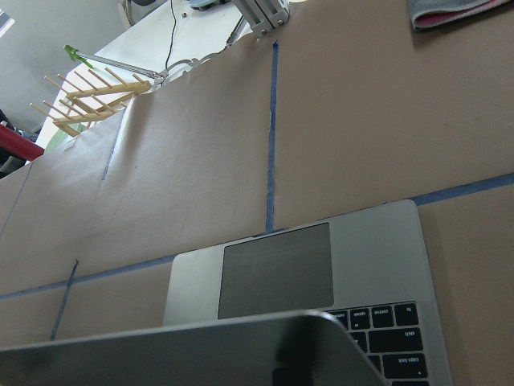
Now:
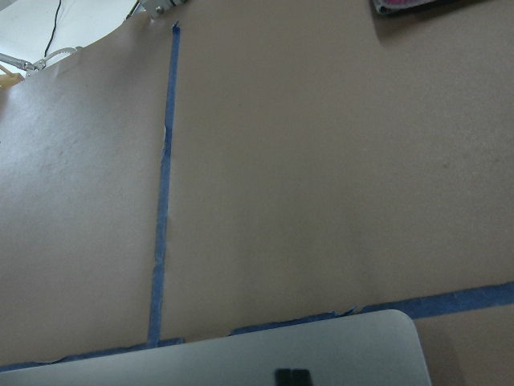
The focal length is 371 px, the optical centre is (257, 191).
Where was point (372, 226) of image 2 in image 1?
[399, 160]
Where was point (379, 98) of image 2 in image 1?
[410, 86]
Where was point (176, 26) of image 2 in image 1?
[275, 42]
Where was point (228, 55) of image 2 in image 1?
[313, 62]
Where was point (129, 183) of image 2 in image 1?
[248, 148]
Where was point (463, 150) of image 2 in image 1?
[457, 115]
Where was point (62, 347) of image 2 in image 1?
[213, 240]
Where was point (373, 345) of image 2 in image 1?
[394, 217]
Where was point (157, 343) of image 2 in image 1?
[271, 231]
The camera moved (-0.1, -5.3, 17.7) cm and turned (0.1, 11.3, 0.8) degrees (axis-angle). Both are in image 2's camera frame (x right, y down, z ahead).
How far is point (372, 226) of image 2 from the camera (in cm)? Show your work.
In image 1: (399, 160)
Lens distortion: small
Corrected for the turn = (399, 160) rotated by (-0.1, -11.3, -0.8) degrees = (320, 161)
Disparity in y = 161 - 226 = -65 px
Pixels from centre = 161 - 191 = -30 px
Depth = (focal length * move down - pixels from centre * move ahead) / disparity = (371 * (-5.3) - (-30) * 17.7) / (-65) = (-1966.3 - (-531)) / (-65) = -1435.3 / (-65) = 22.1 cm
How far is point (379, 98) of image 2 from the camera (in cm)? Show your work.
In image 1: (410, 86)
Lens distortion: small
Corrected for the turn = (410, 86) rotated by (-0.1, -11.3, -0.8) degrees = (328, 91)
Disparity in x = 328 - 379 = -51 px
Pixels from centre = 328 - 257 = 71 px
Depth = (focal length * move right - pixels from centre * move ahead) / disparity = (371 * (-0.1) - 71 * 17.7) / (-51) = (-37.1 - 1256.7) / (-51) = -1293.8 / (-51) = 25.4 cm
